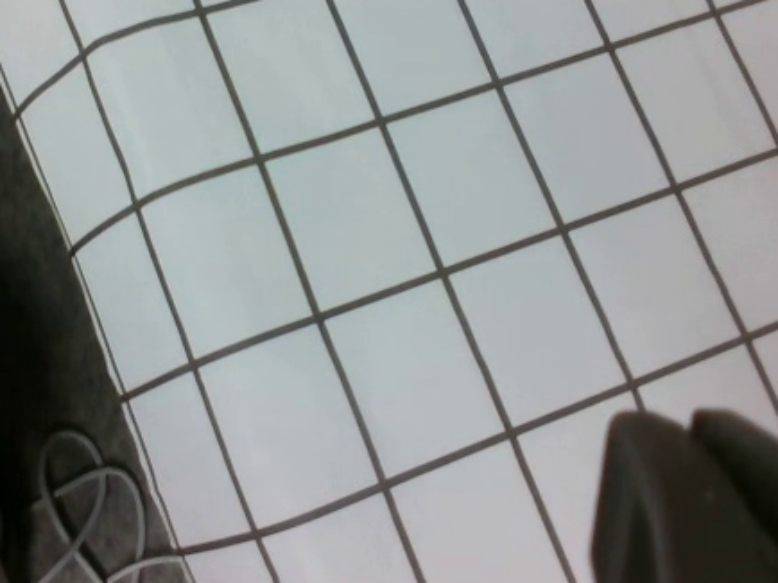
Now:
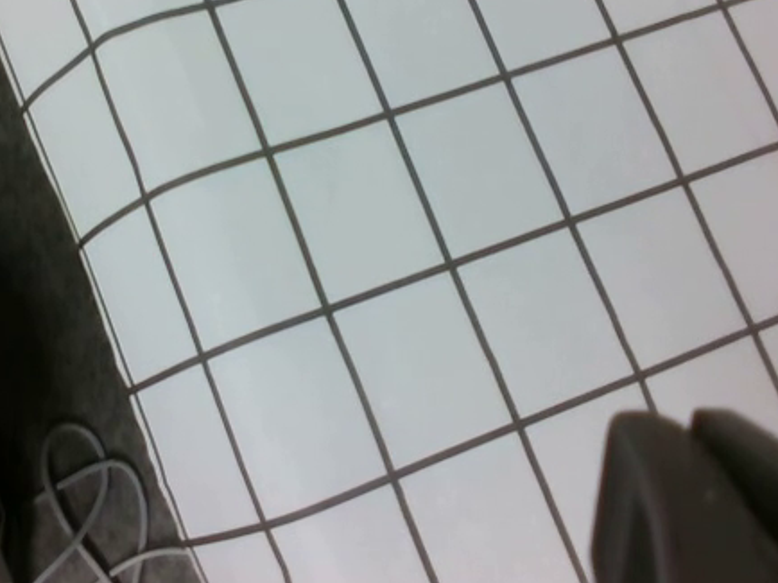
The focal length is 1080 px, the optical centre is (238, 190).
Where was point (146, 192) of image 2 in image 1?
[137, 200]
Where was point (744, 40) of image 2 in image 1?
[738, 48]
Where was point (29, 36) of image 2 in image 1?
[20, 44]
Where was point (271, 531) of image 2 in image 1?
[262, 540]
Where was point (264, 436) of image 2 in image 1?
[255, 445]
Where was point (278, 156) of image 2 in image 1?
[270, 164]
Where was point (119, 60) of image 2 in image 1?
[110, 66]
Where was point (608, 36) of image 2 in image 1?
[601, 44]
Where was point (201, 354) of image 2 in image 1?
[192, 361]
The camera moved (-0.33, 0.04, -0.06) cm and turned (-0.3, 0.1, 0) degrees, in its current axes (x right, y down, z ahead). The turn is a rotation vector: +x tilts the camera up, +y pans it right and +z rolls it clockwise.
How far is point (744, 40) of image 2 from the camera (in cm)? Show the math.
Same point in image 1: (738, 48)
Lens distortion: small
Corrected for the turn = (738, 48) rotated by (0.3, -0.1, 0) degrees = (736, 42)
Shift in x = 736 - 744 = -8 px, too small to triangulate
Depth by eye ≈ 36.0 cm
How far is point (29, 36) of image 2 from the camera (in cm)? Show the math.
Same point in image 1: (20, 44)
Lens distortion: small
Corrected for the turn = (20, 44) rotated by (0.3, -0.1, 0) degrees = (18, 38)
Shift in x = 18 - 29 = -11 px
Pixels from centre = 18 - 238 = -220 px
Depth = (focal length * move right - pixels from centre * move ahead) / shift = (1080 * (-0.33) - (-220) * (-0.06)) / (-11) = (-356.4 - 13.2) / (-11) = -369.6 / (-11) = 33.6 cm
